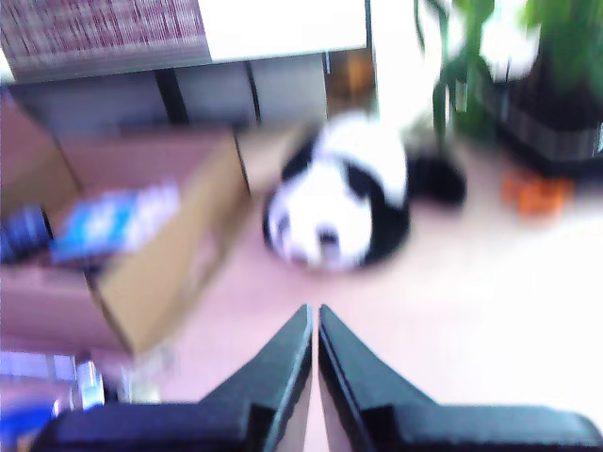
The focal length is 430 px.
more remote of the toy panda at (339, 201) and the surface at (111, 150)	surface at (111, 150)
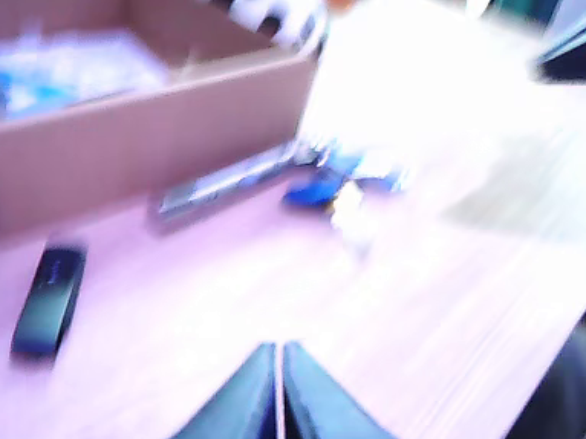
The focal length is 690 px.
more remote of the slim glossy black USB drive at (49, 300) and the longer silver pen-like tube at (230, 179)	longer silver pen-like tube
